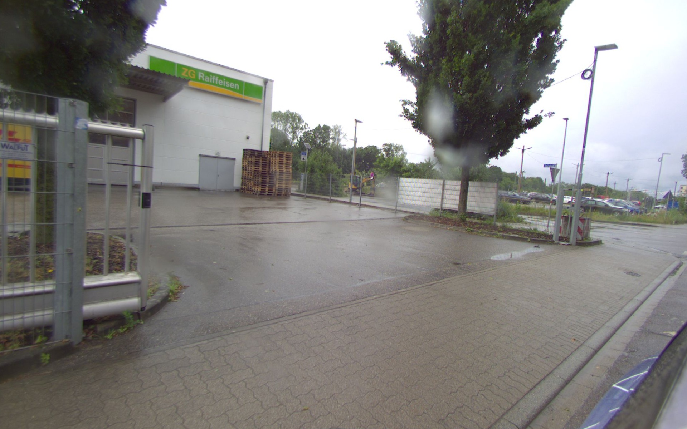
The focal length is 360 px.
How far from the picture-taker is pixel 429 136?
1426 cm

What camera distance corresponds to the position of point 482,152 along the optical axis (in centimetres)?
1290

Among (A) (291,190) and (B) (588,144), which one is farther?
(A) (291,190)

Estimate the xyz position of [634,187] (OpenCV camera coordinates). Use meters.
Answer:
(46.61, -3.45, 56.00)

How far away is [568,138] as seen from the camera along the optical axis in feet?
108

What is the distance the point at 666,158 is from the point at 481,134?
34057 millimetres

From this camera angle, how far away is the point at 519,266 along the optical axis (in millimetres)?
6738

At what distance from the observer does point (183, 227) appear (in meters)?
9.12

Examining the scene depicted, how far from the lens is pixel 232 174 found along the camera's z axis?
81.7 ft

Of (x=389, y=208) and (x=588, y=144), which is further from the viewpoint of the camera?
(x=389, y=208)

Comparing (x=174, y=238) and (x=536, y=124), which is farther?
(x=536, y=124)

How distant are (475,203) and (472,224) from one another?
1.96 metres

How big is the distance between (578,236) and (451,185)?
5494mm

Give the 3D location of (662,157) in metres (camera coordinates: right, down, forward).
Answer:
(31.09, -4.85, 34.08)

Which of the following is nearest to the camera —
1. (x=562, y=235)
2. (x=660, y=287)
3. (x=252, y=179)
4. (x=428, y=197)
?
(x=660, y=287)

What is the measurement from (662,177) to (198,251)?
43.7 meters

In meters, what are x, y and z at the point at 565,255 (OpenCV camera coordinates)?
(5.51, 1.06, 8.63)

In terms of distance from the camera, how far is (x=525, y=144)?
54943 millimetres

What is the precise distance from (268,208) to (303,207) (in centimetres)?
251

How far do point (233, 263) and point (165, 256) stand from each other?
122 cm

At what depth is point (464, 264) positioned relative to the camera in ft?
21.0

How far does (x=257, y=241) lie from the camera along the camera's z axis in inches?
304

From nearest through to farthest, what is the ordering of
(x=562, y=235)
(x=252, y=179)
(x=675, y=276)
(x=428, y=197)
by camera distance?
(x=675, y=276) < (x=562, y=235) < (x=428, y=197) < (x=252, y=179)
